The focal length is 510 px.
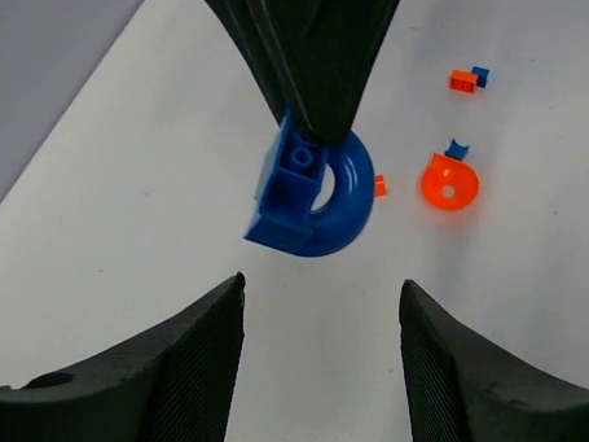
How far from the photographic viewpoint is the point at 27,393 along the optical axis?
0.235ft

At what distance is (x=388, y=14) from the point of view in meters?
0.168

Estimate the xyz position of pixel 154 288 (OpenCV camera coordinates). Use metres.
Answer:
(-0.119, 0.058, 0.446)

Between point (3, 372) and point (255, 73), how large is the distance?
0.395 m

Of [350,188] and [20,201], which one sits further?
[20,201]

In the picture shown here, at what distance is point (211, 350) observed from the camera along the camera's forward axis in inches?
4.70

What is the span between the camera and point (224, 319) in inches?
5.19

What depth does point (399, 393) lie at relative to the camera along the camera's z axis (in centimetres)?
36.2

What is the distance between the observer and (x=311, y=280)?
16.38 inches

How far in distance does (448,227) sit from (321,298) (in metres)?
0.119

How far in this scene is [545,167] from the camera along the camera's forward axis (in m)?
0.412

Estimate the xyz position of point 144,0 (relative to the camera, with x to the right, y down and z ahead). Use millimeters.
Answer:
(-177, -261, 620)

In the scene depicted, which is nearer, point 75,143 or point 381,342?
point 381,342

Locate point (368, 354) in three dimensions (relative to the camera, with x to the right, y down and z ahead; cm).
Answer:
(5.6, 10.1, 37.9)

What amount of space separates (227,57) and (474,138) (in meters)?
0.274

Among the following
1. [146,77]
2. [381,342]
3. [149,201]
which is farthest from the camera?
[146,77]

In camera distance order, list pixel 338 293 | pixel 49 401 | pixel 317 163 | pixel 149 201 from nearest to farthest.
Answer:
pixel 49 401
pixel 317 163
pixel 338 293
pixel 149 201

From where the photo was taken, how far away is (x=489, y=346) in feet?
0.305

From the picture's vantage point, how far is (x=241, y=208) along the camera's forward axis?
0.462 meters

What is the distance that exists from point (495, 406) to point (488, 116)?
43.2cm

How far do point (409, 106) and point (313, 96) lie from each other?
1.105 ft

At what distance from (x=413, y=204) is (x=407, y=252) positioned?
44 mm

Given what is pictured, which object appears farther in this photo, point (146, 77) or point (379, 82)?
point (146, 77)
